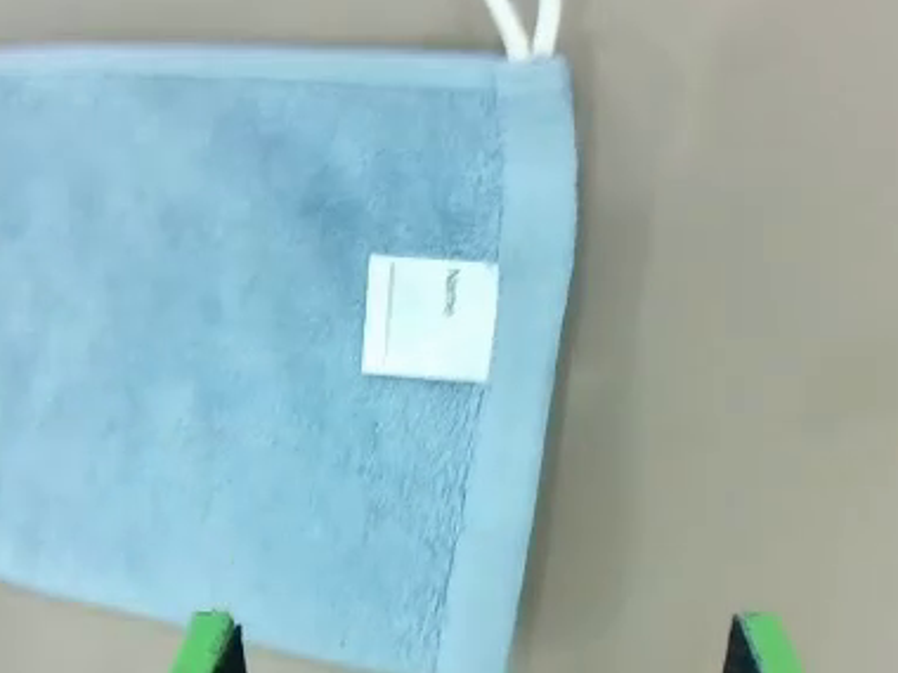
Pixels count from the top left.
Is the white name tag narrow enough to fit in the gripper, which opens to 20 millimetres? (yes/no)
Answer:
No.
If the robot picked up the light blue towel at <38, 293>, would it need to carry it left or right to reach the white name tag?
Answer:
right
